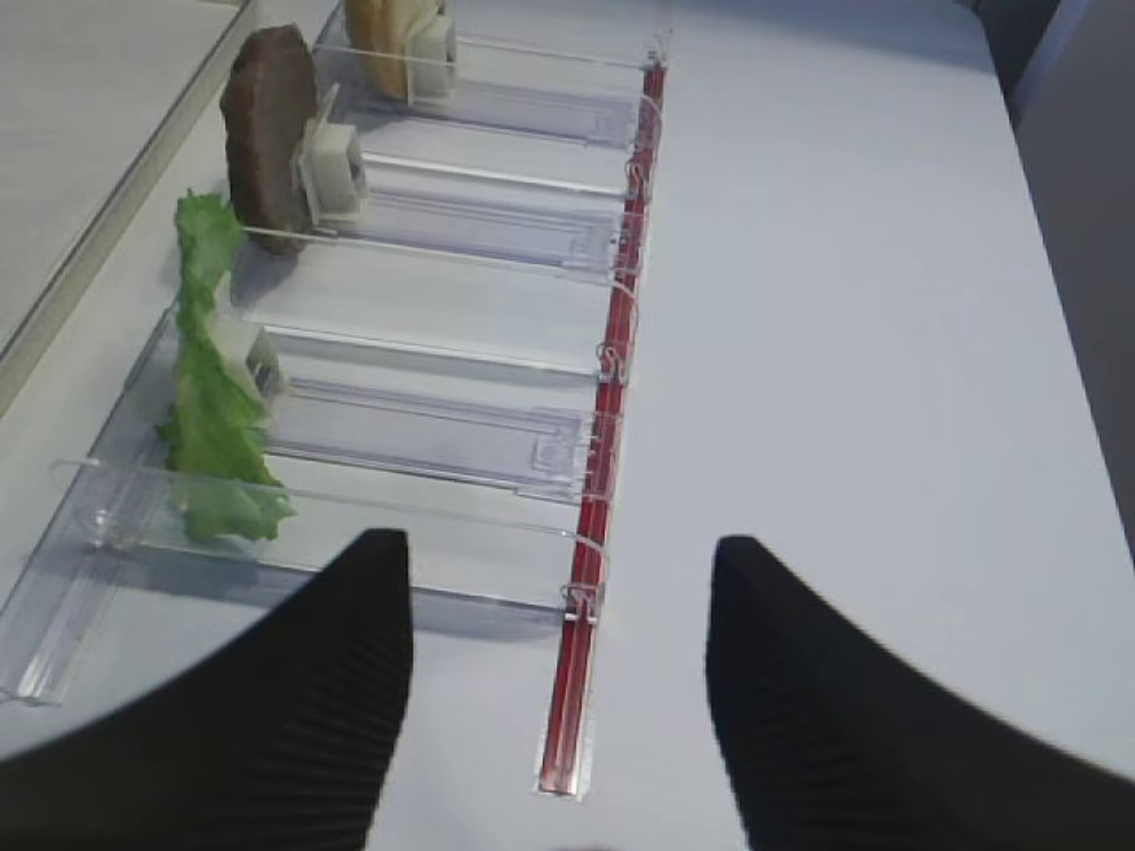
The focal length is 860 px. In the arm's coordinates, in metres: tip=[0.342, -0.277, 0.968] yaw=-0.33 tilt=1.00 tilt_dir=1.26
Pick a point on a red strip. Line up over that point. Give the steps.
Red strip: pixel (598, 529)
Spot straight below the gripper: (576, 815)
Offset right in the image ≈ 0.008 m
Offset up in the image ≈ 0.096 m
Image right, in the arm's axes = (cos(yaw), sin(yaw)) = (cos(-0.33), sin(-0.33)) = (0.946, -0.324)
Image up, in the arm's axes = (-sin(yaw), cos(yaw)) = (0.324, 0.946)
Move = offset right * image right + offset up * image up = 0.008 * (0.946, -0.324) + 0.096 * (0.324, 0.946) = (0.039, 0.088) m
Goal = tip + move = (0.342, -0.277) + (0.039, 0.088) = (0.381, -0.189) m
Length of the move = sqrt(0.039^2 + 0.088^2) = 0.096 m
Lined up before moving (within 0.02 m)? 0.096 >= 0.02, so no
